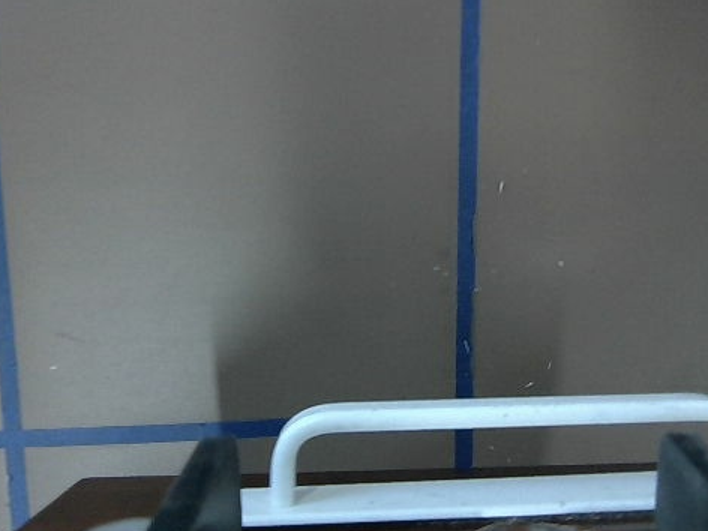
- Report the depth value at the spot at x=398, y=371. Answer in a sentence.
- Measured from the camera, the spot at x=398, y=371 is 37.5 cm away.
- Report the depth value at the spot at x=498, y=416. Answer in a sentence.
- Measured from the camera, the spot at x=498, y=416 is 22.8 cm away.
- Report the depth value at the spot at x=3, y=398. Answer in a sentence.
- Measured from the camera, the spot at x=3, y=398 is 37.7 cm away.
